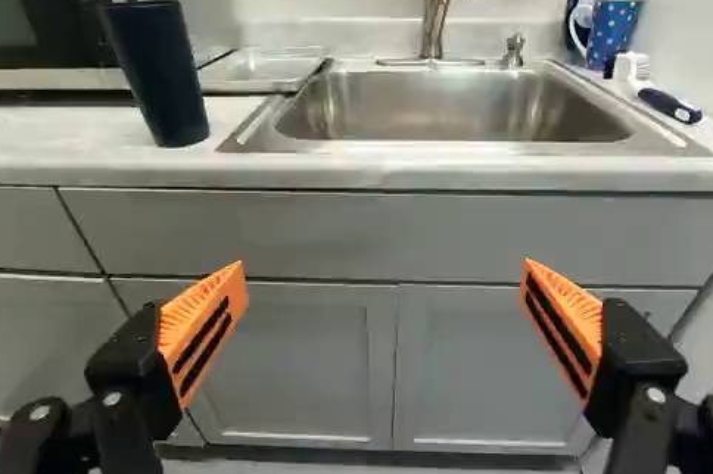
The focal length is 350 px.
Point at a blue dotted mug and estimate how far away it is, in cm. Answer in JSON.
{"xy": [612, 28], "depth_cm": 71.3}
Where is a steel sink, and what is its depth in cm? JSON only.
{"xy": [455, 108], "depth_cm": 83.6}
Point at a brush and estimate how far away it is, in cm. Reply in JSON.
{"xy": [668, 105], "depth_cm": 53.5}
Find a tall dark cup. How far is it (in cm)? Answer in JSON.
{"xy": [159, 72], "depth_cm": 41.9}
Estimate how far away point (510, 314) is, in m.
0.545
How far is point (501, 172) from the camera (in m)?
0.414
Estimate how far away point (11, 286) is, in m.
0.574
